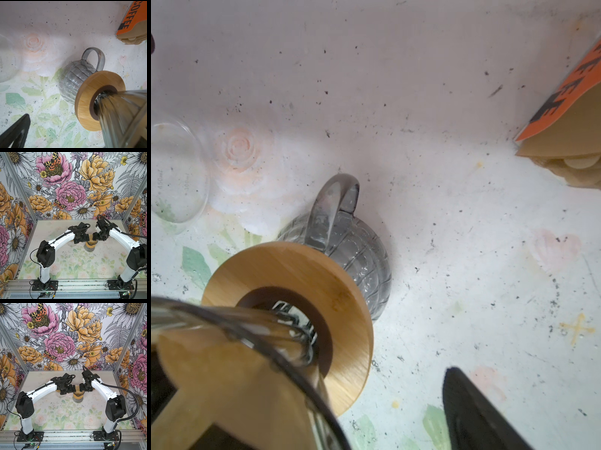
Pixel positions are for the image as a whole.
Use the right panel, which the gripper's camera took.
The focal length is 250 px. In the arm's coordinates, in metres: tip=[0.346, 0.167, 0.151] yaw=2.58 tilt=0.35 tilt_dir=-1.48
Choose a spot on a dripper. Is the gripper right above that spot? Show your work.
Dripper: pixel (286, 273)
Spot straight below the gripper: (370, 334)
Error right in the picture: about -0.043 m
Error up in the picture: about 0.026 m
Picture right, in the arm's axes = (cos(yaw), sin(yaw)) = (cos(2.58), sin(2.58)) = (-0.846, 0.533)
Picture up, in the arm's axes = (-sin(yaw), cos(yaw)) = (-0.533, -0.846)
Move = error right * picture right + error up * picture up = -0.043 * (-0.846, 0.533) + 0.026 * (-0.533, -0.846) = (0.023, -0.045) m
New position = tip + move = (0.346, 0.167) + (0.023, -0.045) = (0.369, 0.122) m
Distance to move = sqrt(0.023^2 + (-0.045)^2) = 0.051 m
Lined up (within 0.02 m)? 0.051 >= 0.02, so no
